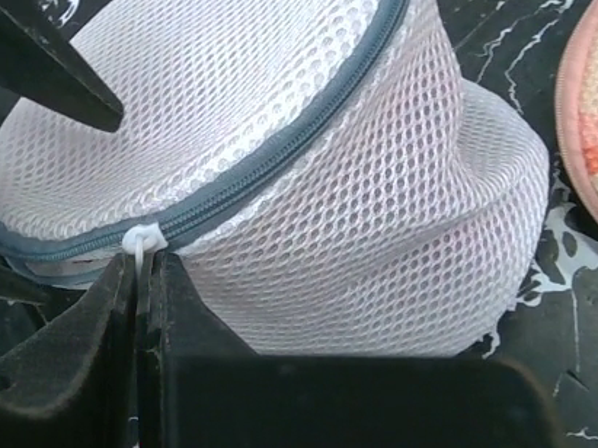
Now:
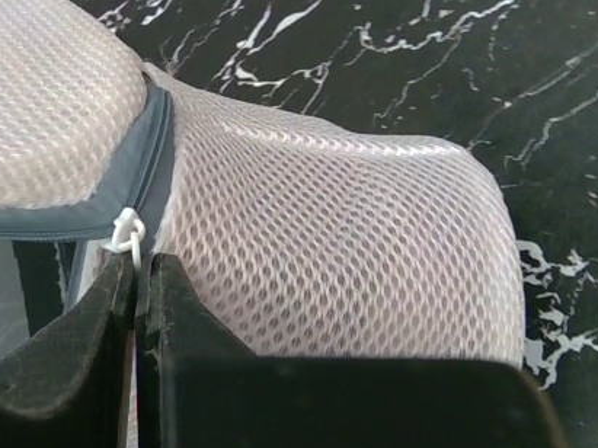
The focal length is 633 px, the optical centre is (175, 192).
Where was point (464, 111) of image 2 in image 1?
hidden
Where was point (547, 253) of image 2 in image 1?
hidden
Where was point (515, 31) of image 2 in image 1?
hidden
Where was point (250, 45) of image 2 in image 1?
hidden
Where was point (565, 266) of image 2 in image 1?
hidden
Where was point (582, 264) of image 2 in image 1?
hidden
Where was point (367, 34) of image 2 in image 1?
hidden
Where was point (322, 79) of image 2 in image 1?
hidden
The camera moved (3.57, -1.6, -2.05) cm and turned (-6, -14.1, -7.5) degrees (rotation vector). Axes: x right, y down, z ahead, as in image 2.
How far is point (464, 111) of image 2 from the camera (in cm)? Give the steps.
Same point in image 1: hidden, so can't triangulate
Depth by eye ≈ 29.2 cm
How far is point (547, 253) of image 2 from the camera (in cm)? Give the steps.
Same point in image 1: hidden, so can't triangulate
Depth by eye ≈ 25.3 cm
